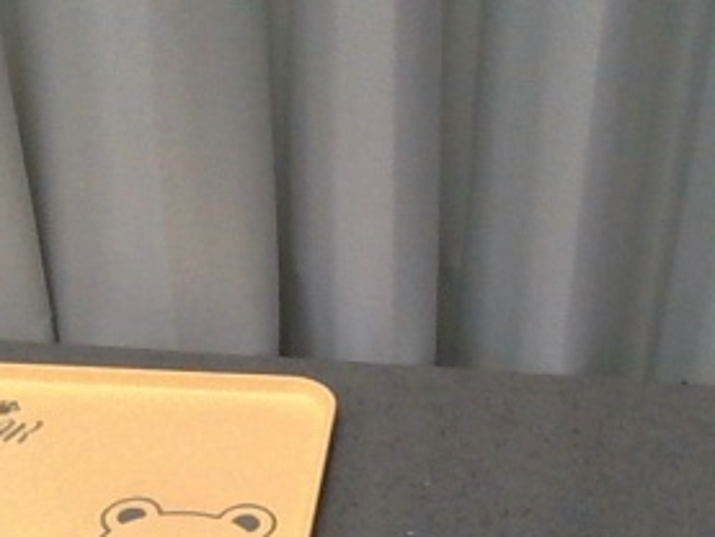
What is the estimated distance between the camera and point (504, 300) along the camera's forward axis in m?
0.72

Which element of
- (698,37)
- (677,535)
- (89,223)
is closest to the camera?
(677,535)

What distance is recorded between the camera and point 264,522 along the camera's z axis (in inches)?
21.76

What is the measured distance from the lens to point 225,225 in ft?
2.27

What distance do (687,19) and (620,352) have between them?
0.23 metres

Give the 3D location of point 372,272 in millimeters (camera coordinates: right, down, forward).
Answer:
(10, 4, 699)

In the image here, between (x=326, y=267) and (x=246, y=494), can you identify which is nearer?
(x=246, y=494)

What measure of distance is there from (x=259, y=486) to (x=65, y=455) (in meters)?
0.12

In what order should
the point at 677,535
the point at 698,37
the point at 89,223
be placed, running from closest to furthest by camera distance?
the point at 677,535
the point at 698,37
the point at 89,223

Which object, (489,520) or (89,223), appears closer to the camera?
(489,520)

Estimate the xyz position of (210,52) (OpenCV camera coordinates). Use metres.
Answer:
(-0.089, -0.130, 0.641)

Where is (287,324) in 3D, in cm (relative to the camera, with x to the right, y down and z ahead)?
(-5.1, 4.1, 74.9)

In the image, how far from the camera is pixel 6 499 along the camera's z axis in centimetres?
57.3

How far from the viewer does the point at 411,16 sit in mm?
627

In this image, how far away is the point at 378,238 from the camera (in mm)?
687

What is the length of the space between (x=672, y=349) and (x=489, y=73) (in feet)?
0.78

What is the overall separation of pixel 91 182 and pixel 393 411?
252mm

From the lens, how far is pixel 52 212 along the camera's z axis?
0.71m

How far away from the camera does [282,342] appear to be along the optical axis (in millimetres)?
757

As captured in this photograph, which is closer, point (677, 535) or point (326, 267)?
point (677, 535)

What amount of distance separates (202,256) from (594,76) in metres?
0.28

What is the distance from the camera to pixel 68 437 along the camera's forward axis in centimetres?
63.1

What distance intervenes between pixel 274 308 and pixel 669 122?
292 millimetres
